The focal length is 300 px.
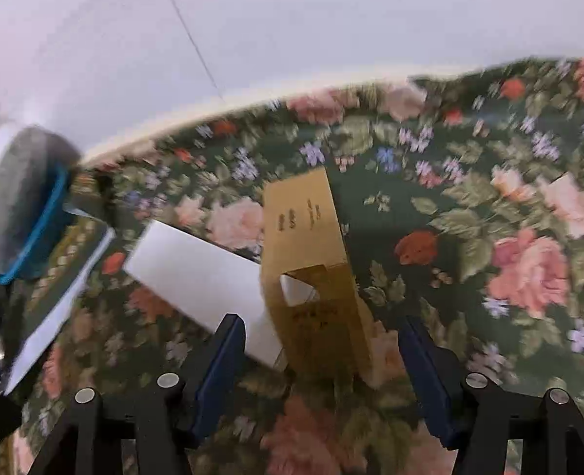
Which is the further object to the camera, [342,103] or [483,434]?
[342,103]

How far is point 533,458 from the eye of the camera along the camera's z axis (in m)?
0.04

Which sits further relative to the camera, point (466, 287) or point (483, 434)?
point (466, 287)

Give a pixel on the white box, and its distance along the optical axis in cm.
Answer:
(204, 276), 17.8 cm

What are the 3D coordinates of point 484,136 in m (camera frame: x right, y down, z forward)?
(0.152, -0.083, 0.192)

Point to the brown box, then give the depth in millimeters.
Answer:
(313, 266), 121 millimeters

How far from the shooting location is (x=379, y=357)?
139 mm

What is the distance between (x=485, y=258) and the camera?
0.15 meters

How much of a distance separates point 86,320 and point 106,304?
1.28 inches

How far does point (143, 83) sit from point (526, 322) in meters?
0.34

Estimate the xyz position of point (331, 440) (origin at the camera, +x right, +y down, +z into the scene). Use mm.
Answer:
(18, 102, 123)

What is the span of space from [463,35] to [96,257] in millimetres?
375

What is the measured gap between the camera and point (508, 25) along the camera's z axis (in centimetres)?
13.3

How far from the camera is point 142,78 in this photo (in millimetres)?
222

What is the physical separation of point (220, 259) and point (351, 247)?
0.08m

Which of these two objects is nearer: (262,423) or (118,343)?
(262,423)

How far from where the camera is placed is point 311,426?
0.13 m

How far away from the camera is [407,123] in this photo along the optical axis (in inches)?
8.60

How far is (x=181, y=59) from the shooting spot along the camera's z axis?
0.21 meters
